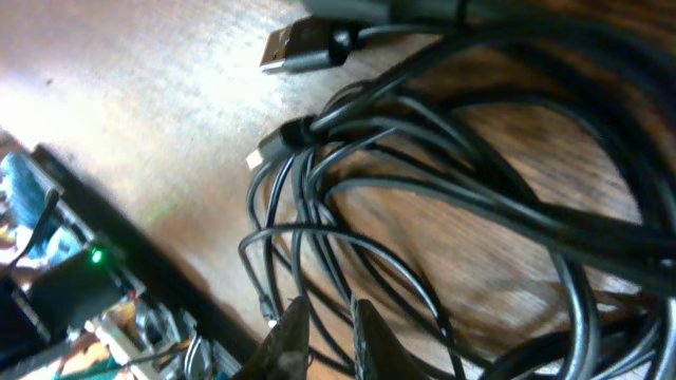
The camera sees the spot at column 615, row 323 at a depth of 0.084m.
The spot at column 407, row 333 sits 0.141m from the camera.
When the spot at column 376, row 52 and the spot at column 308, row 175 are compared by camera distance, the farther is the spot at column 308, row 175.
